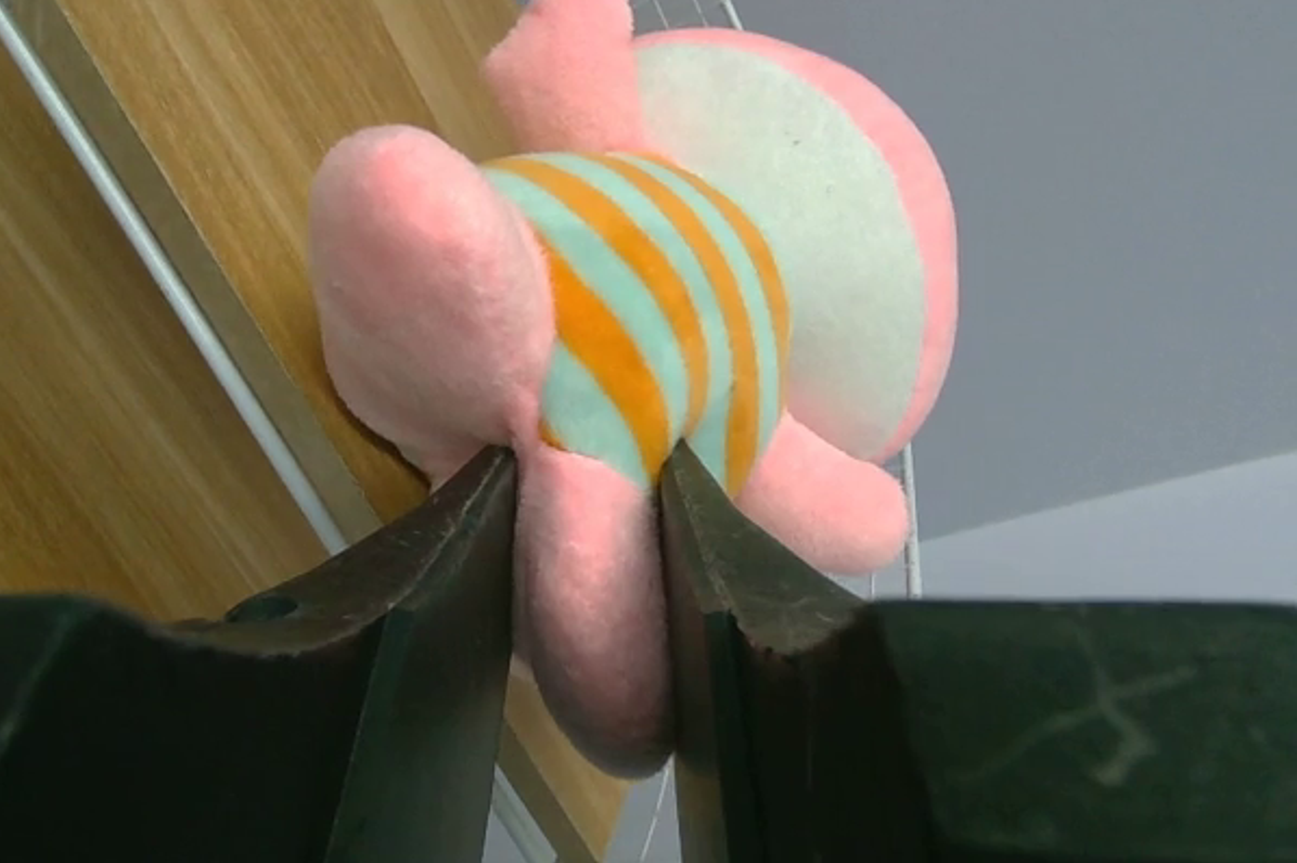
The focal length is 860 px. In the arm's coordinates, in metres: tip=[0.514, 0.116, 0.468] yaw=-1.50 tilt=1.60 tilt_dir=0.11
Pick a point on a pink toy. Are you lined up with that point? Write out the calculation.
Pink toy: at (647, 308)
Going straight down, the gripper lands at: (589, 452)
Gap right in the image ≈ -0.020 m (as if seen from straight overhead; perspective puts the point's pixel right of the landing spot)
Gap up in the image ≈ 0.004 m
Image right, in the arm's axes = (cos(yaw), sin(yaw)) = (cos(-1.50), sin(-1.50)) = (0.071, -0.997)
Image up, in the arm's axes = (-sin(yaw), cos(yaw)) = (0.997, 0.071)
Move = gap right × image right + gap up × image up = -0.020 × (0.071, -0.997) + 0.004 × (0.997, 0.071) = (0.003, 0.020) m
New position = tip + move = (0.514, 0.116) + (0.003, 0.020) = (0.517, 0.136) m
Distance to move = √(0.003² + 0.020²) = 0.02022 m
Lined up (within 0.02 m)? 0.02022 ≥ 0.02, so no
